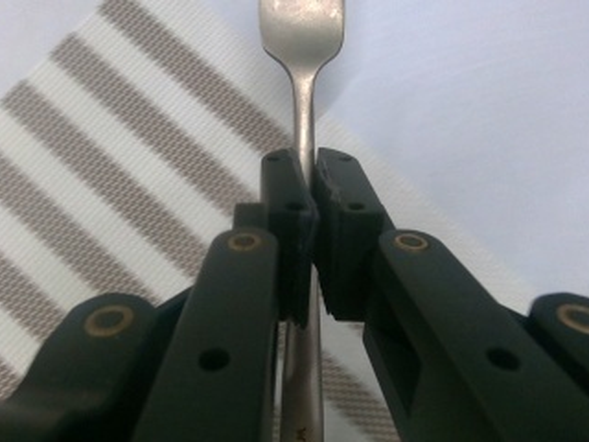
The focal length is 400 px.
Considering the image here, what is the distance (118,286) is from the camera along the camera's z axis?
0.121m

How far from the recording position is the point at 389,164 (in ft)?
0.445

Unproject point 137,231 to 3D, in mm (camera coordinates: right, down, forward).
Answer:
(-50, 3, 124)

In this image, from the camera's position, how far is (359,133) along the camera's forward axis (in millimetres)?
136

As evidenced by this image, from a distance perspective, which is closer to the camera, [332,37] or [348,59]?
[332,37]

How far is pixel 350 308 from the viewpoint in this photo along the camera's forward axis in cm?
8.8

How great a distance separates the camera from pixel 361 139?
0.136 m

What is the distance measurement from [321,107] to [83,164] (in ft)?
0.261

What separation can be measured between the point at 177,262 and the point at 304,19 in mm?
80

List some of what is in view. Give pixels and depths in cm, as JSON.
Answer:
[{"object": "striped mat", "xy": [26, 210], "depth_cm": 12.1}]

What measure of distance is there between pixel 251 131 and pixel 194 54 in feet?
0.107

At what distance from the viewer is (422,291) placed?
65 mm

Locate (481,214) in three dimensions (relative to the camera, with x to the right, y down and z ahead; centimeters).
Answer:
(6.3, -0.2, 13.7)

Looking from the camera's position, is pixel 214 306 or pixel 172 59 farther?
pixel 172 59

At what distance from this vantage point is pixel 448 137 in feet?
0.455

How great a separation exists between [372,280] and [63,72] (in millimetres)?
118

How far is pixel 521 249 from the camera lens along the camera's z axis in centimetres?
13.8
